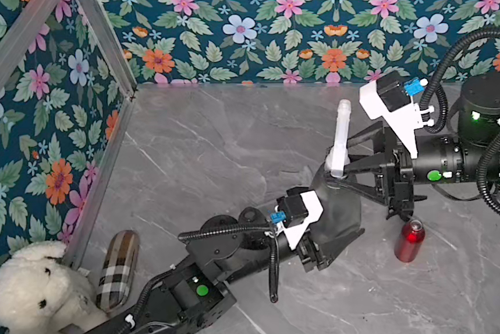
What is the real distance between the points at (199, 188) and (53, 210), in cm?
31.1
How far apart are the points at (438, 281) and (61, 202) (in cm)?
84.3
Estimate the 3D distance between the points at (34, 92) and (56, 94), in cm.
7.3
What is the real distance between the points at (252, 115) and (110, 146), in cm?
39.7
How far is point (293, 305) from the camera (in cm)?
85.7
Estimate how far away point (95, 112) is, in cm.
111.0
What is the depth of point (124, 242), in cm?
90.2
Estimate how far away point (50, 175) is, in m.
0.93
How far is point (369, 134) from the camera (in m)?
0.52
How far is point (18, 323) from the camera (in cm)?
66.5
